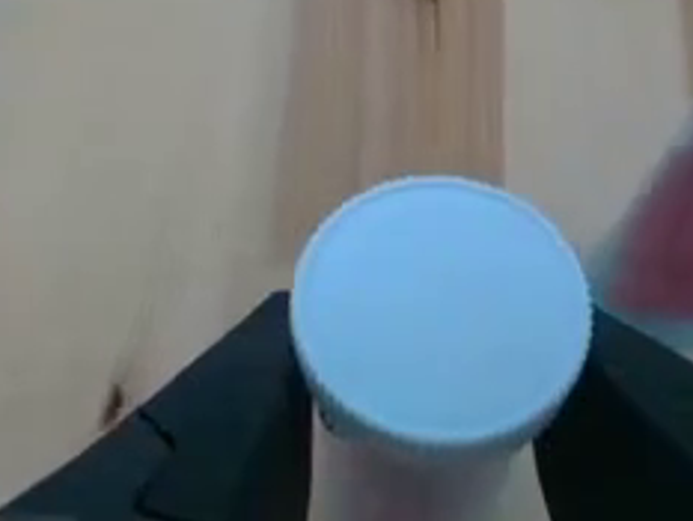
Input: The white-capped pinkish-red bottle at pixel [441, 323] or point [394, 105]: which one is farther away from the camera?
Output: point [394, 105]
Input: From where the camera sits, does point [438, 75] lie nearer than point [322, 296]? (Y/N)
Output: N.
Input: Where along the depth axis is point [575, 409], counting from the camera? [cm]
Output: 8.9
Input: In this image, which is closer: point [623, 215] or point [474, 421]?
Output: point [474, 421]
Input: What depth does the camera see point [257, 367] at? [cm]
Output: 8.5
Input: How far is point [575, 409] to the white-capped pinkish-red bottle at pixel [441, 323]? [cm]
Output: 1.5
